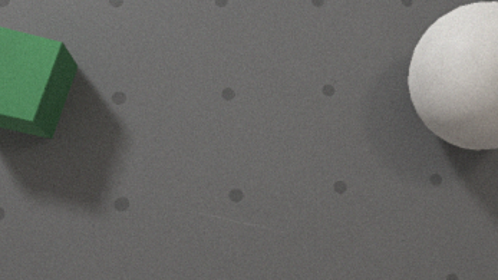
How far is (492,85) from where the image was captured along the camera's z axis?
19.4 cm

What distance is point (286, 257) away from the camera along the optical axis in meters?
0.23

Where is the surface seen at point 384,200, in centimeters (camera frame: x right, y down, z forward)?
(6.6, 2.9, 24.1)

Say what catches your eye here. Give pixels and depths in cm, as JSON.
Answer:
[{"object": "block", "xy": [17, 81], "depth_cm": 22.4}, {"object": "ball", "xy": [484, 75], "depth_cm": 19.5}]

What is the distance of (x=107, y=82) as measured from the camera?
0.25 m

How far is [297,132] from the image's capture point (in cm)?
24.9

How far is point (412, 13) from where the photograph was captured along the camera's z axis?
271 millimetres

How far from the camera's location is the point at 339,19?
0.27 metres

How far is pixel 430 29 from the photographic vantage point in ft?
0.73

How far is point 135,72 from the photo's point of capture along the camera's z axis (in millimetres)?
253
